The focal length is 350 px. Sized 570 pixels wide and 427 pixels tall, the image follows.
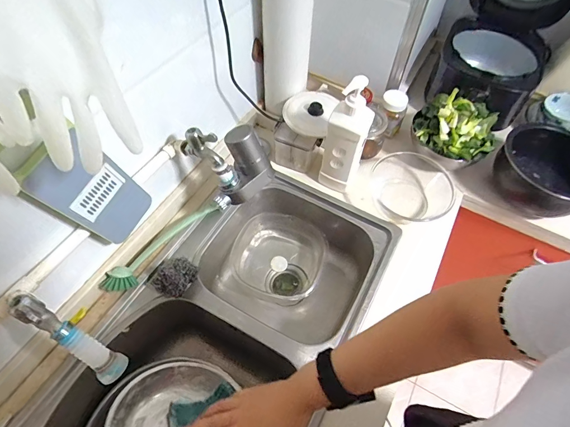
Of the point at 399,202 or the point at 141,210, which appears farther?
the point at 399,202

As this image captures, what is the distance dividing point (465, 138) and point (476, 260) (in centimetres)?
37.1

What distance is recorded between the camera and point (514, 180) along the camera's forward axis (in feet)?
2.540

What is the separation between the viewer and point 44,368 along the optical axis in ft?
2.022

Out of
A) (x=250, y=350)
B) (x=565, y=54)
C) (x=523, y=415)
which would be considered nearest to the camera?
(x=523, y=415)

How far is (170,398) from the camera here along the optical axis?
1.689 ft

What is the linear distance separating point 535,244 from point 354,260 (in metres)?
0.468

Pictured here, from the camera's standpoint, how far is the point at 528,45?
0.972m

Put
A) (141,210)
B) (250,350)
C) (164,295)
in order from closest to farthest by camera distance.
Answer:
1. (141,210)
2. (164,295)
3. (250,350)

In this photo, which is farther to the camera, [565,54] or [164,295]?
[565,54]

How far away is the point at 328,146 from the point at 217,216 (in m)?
0.293

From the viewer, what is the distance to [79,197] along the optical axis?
0.524 metres

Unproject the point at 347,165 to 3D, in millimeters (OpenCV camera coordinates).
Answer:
(138, -104, 762)

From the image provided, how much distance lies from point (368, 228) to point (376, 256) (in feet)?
0.230

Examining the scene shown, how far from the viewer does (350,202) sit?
0.848 meters

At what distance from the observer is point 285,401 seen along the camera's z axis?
1.467ft

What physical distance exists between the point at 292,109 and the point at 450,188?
41.6 centimetres

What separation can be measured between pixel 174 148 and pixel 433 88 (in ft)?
2.371

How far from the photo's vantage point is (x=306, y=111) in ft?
2.717

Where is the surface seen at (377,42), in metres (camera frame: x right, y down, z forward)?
(0.280, -0.512, 1.043)

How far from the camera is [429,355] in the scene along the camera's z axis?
402 mm

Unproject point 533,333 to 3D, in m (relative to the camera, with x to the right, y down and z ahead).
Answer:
(0.215, 0.104, 0.295)
